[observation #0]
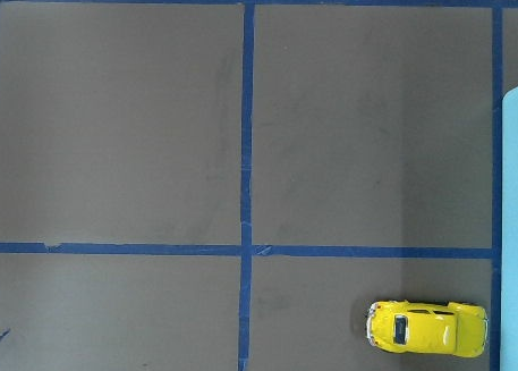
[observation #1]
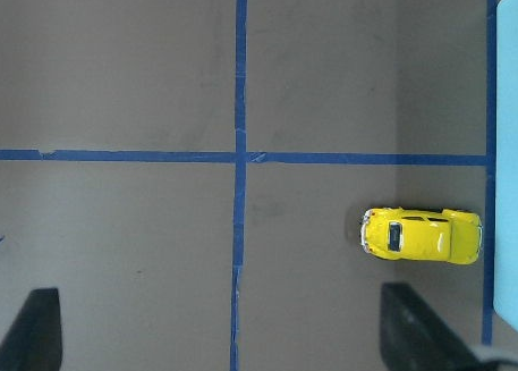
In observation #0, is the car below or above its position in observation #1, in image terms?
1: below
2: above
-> 1
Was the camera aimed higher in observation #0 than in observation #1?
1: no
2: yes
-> 2
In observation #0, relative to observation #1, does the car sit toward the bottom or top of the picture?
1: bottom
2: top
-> 1
